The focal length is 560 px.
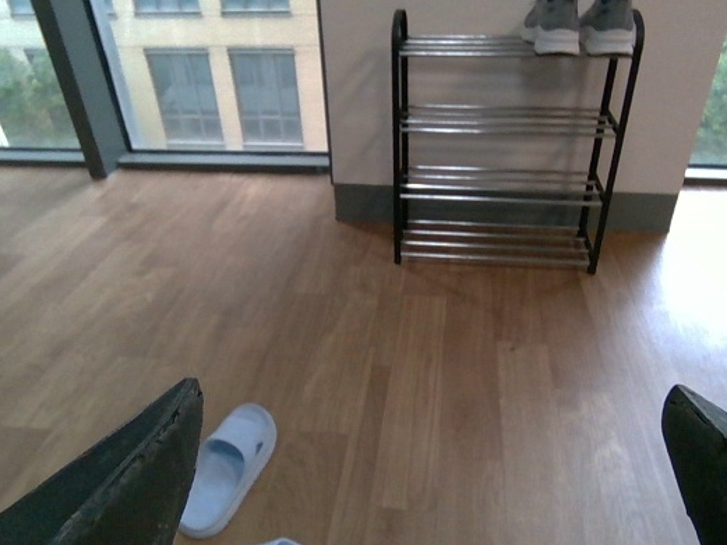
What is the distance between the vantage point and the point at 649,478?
0.785 metres

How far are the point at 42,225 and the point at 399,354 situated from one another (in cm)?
109.6

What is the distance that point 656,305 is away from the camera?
1129 mm

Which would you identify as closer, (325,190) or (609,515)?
(609,515)

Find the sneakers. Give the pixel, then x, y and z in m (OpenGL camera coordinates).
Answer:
(581, 20), at (0.428, 0.498, -1.070)

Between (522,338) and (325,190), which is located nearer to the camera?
(522,338)

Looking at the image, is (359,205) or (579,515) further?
(359,205)

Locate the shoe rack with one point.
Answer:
(500,142)

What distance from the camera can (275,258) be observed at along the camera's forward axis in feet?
4.401

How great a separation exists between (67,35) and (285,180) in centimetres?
74.7

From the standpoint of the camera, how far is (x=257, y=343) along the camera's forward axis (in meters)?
1.080

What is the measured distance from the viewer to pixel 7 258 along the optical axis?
1392mm

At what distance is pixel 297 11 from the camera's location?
5.479 feet

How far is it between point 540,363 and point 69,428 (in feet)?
2.674

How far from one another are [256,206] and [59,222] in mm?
531

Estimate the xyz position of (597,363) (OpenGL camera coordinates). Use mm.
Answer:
(428, -165, -993)

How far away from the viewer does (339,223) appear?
148.0cm

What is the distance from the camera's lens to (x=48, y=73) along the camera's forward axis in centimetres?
190.9

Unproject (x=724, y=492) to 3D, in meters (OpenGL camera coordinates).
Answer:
(0.054, -0.033, -0.080)
